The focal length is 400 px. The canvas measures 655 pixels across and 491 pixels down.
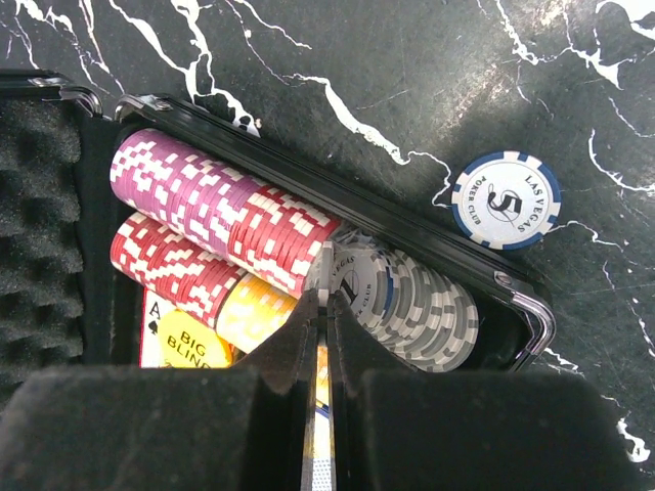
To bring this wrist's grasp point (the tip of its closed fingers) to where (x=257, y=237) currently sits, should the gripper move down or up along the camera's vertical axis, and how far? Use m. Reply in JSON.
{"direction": "up", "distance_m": 0.024}

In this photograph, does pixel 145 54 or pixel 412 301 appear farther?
pixel 145 54

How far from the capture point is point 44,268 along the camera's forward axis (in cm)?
21.2

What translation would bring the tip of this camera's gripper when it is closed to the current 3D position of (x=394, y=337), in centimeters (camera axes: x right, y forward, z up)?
(2.7, 0.5, -1.4)

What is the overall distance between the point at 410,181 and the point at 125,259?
0.473ft

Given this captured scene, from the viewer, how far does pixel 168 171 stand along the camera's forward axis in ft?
0.562

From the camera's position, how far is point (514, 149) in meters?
0.152

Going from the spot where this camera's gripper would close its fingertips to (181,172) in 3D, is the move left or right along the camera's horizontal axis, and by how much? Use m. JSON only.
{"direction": "left", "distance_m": 0.061}

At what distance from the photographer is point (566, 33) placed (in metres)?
0.132

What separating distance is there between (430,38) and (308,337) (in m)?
0.121

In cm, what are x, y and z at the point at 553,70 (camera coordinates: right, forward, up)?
(7.8, 13.7, 6.2)

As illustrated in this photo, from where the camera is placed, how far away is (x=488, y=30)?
0.462 ft

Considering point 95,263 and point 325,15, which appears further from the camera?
point 95,263

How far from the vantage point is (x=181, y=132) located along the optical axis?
17.2 centimetres

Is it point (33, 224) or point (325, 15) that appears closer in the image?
point (325, 15)

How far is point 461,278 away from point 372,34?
0.332 feet

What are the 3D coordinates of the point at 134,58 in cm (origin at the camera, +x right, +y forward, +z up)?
(-10.3, 21.1, 10.1)

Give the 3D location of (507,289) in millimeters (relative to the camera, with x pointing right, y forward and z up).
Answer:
(62, 138, -14)

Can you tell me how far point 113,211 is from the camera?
19.9cm

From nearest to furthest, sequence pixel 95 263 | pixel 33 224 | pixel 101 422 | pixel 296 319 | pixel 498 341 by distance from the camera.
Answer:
1. pixel 101 422
2. pixel 296 319
3. pixel 498 341
4. pixel 33 224
5. pixel 95 263

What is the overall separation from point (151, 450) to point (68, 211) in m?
0.213

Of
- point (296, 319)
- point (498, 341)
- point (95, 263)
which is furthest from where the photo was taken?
point (95, 263)

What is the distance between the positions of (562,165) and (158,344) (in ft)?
0.779

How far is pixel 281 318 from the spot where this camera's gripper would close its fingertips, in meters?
0.038

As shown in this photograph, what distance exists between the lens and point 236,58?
0.186 m

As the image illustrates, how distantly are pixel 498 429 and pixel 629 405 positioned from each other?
0.188m

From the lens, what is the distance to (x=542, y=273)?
16.5 cm
